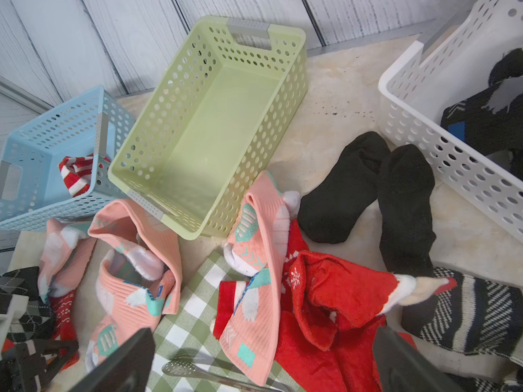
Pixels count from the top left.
If you were aiming the camera, would you swing it right or left to put the white basket seen at (509, 16) dead centre?
right
Which side of the image centre is crowded by the white basket seen at (509, 16), right or left?
right
